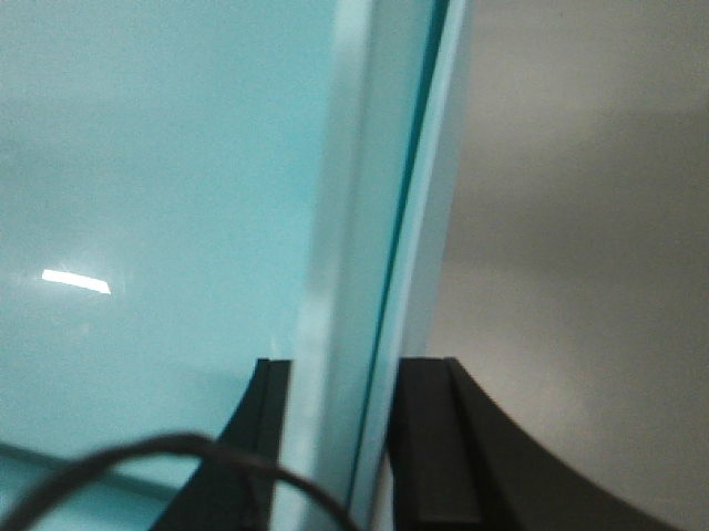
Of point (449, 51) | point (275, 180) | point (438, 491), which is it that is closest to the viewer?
point (438, 491)

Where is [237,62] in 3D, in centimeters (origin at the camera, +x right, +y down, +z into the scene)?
(-3.7, -5.8, 17.3)

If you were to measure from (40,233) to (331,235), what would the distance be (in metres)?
0.15

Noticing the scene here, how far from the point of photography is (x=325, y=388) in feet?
0.26

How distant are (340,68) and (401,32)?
0.02m

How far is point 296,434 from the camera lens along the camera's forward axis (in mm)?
81

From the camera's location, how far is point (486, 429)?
87 millimetres

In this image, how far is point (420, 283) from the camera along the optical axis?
140 mm

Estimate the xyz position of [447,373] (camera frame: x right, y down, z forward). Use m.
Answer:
(0.018, 0.025, 0.106)

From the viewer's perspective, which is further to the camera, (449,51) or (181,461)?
(181,461)

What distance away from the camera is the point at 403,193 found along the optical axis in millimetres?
116

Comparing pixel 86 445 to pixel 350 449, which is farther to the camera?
pixel 86 445

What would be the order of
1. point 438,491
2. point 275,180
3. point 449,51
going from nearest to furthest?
point 438,491
point 449,51
point 275,180

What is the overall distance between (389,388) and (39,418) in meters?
0.15

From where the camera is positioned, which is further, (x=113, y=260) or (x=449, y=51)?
(x=113, y=260)

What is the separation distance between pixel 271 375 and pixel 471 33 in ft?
1.19

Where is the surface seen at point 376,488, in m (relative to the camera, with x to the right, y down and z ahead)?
(0.004, 0.043, 0.097)

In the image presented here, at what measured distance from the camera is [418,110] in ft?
0.39

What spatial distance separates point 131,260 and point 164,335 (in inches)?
1.06

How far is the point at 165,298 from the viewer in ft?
0.59

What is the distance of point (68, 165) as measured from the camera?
0.606 feet

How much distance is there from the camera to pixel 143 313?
0.589 feet

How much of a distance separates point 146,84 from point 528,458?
158 millimetres
